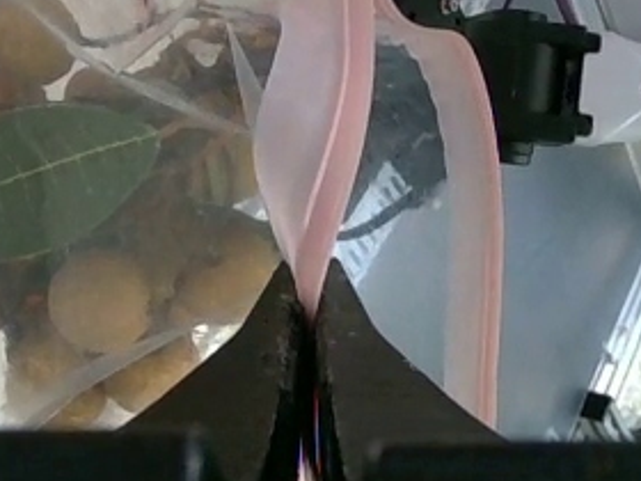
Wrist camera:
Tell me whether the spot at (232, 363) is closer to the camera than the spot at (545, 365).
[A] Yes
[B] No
[A] Yes
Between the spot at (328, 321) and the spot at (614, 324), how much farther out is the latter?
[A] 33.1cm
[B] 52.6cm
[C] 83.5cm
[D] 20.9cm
[C] 83.5cm
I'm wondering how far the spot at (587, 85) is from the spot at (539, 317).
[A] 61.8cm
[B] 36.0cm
[B] 36.0cm
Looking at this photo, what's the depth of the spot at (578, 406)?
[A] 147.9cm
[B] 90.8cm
[B] 90.8cm
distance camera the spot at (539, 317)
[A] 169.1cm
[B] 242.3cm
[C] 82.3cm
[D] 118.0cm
[C] 82.3cm
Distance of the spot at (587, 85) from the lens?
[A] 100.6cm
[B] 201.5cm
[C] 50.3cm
[C] 50.3cm
